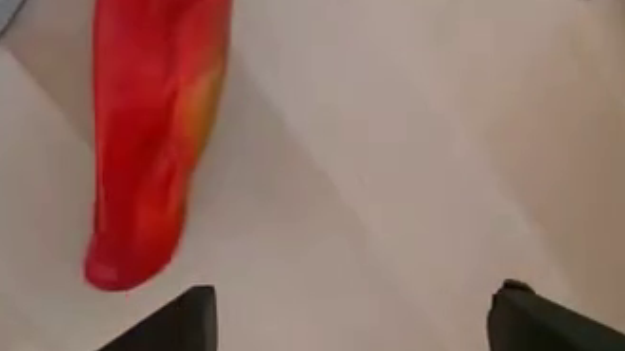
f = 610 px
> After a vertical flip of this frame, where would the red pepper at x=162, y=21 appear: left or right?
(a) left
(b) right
a
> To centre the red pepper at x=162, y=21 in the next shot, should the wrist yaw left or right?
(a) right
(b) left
b
